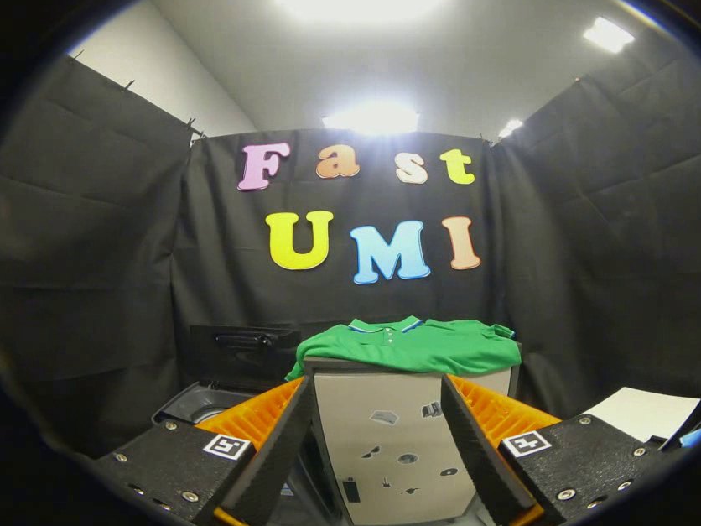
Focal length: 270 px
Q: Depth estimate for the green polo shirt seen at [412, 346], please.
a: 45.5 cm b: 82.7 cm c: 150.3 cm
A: a
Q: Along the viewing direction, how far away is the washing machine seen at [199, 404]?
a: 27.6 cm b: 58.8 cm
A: b
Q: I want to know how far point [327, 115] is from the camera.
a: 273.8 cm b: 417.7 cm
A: a
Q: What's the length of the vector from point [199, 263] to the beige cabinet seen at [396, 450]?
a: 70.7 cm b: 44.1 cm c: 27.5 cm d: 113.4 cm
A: d
